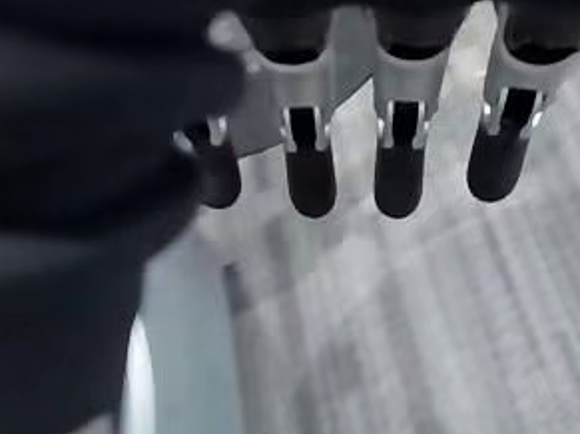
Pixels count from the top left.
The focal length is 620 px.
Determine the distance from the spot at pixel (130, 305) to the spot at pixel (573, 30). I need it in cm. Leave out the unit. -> 9.2
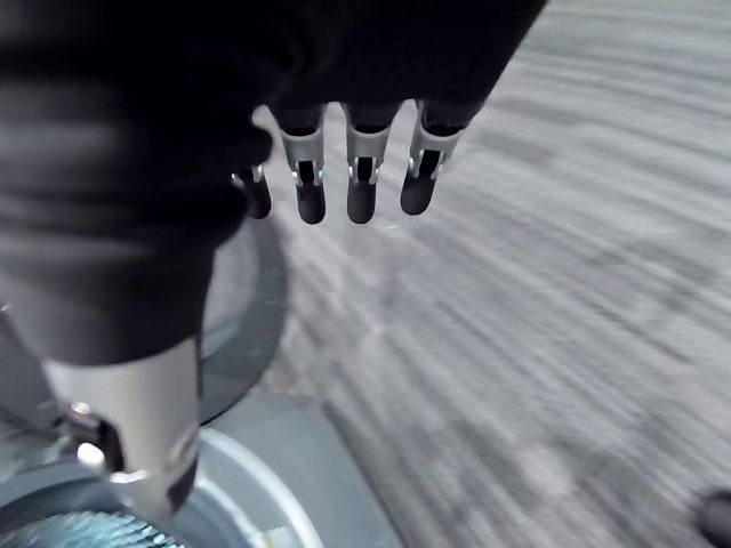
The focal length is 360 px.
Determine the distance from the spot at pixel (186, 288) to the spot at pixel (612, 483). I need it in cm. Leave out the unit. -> 24.0
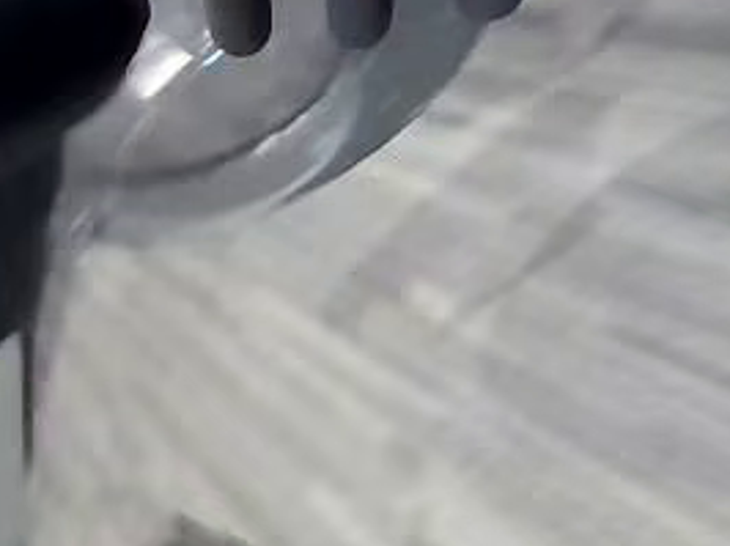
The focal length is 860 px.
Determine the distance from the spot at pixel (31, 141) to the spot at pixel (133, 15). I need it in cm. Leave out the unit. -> 1.6
